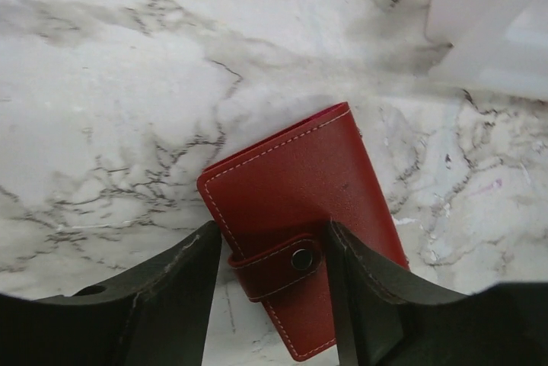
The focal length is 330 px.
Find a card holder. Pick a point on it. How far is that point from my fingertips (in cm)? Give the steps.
Where the fingertips would meet: pixel (273, 228), depth ≈ 14.9 cm
Card holder: pixel (299, 182), depth ≈ 14.3 cm
Ahead = object depth − fingertip depth = 14.3 − 14.9 = -0.6 cm
Right of the fingertips ≈ 1.1 cm
Down from the fingertips ≈ -2.1 cm
Distance = √(ahead² + right² + down²) = √((-0.6)² + 1.1² + (-2.1)²) = 2.4 cm
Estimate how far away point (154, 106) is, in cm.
14.1
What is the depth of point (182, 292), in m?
0.089
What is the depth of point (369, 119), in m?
0.165
